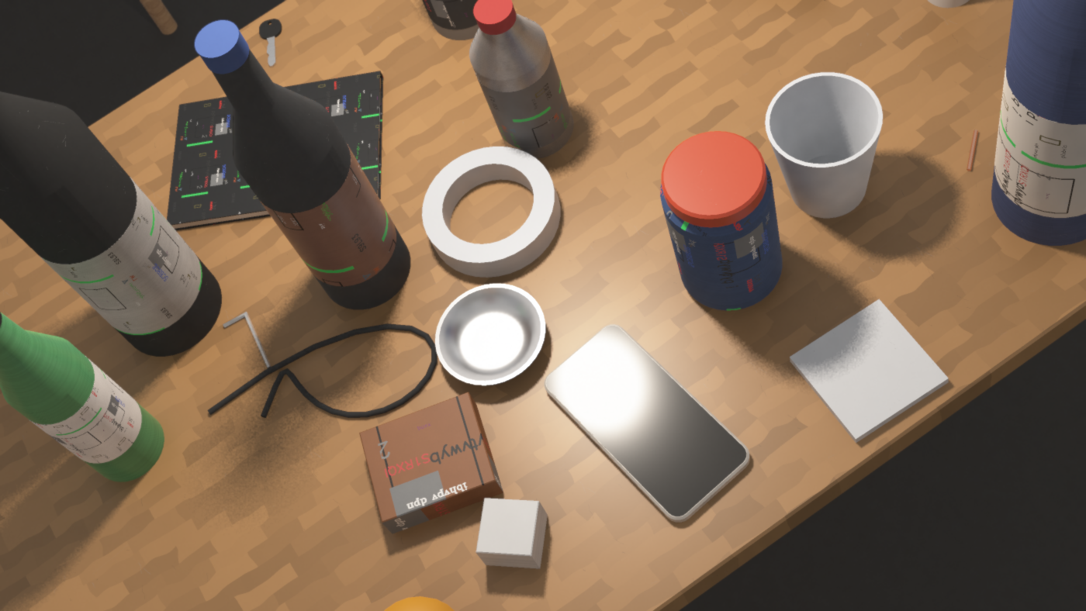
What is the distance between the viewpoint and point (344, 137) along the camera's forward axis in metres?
1.219

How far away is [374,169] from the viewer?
1.196m

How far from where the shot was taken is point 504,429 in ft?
3.498

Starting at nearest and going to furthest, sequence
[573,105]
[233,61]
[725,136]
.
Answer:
[233,61], [725,136], [573,105]

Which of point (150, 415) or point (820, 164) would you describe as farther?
point (150, 415)

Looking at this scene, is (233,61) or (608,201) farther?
(608,201)

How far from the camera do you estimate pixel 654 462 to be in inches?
40.14

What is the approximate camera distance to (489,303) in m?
1.112

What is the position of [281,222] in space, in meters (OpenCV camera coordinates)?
(-0.191, -0.061, 1.035)

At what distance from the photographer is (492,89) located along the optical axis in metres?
1.101

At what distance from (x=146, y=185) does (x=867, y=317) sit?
637 millimetres

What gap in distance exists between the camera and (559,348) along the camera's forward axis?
1.089 metres

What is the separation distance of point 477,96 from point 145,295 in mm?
332

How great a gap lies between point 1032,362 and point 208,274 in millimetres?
1049

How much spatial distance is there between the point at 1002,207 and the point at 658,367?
279 mm

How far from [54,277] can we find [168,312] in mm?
173

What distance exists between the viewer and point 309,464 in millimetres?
1088

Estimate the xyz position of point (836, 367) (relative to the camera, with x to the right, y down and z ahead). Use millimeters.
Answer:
(213, 45, 1025)

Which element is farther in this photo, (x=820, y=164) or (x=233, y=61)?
(x=820, y=164)

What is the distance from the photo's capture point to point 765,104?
45.46 inches

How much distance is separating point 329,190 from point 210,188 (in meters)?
0.255

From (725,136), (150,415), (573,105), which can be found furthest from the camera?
(573,105)

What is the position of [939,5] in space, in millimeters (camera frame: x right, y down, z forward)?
(326, -247, 1161)
